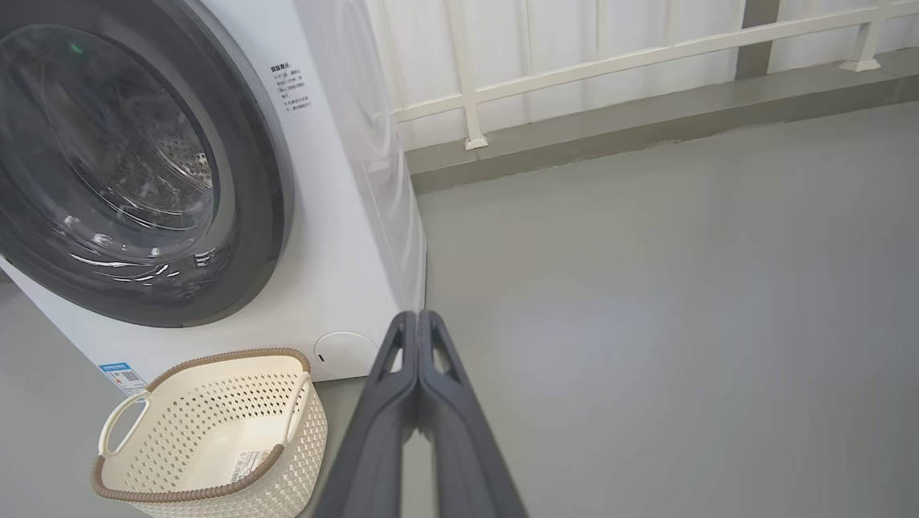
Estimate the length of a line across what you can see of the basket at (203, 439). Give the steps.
Physical size ~ 30.1 cm
Edge pixels: (100, 439), (325, 439)
Apparent size = 325 - 100 = 225 px
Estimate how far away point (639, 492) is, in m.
0.42
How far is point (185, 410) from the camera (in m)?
0.62
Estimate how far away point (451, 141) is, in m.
1.22
